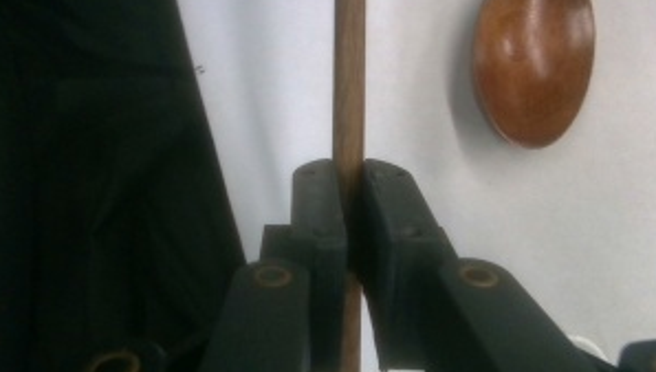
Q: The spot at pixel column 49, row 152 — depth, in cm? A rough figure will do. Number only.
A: 19
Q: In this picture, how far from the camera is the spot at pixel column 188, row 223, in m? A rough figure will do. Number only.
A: 0.20
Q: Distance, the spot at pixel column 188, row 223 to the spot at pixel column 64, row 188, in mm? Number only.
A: 53
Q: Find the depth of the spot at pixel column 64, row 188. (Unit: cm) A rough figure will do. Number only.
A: 19
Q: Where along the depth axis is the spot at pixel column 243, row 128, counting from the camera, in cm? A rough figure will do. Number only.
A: 16
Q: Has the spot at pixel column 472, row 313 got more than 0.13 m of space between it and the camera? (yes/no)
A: No
